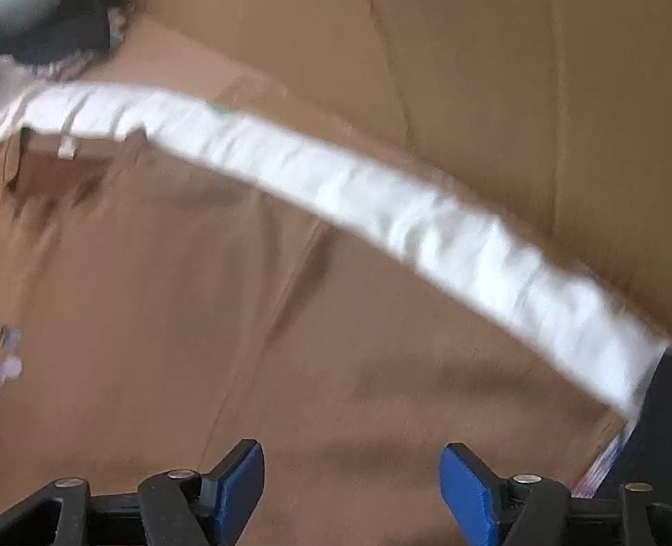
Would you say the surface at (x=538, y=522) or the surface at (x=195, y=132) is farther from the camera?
The surface at (x=195, y=132)
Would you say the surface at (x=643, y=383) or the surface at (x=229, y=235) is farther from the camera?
The surface at (x=229, y=235)
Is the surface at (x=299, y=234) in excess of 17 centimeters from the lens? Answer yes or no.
Yes
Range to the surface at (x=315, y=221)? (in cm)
Approximately 31.2 centimeters
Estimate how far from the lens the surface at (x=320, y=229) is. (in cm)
Approximately 30.8 centimeters
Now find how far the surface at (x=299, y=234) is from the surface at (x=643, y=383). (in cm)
Approximately 20.8 centimeters
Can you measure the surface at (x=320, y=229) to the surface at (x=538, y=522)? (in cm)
Approximately 24.7 centimeters
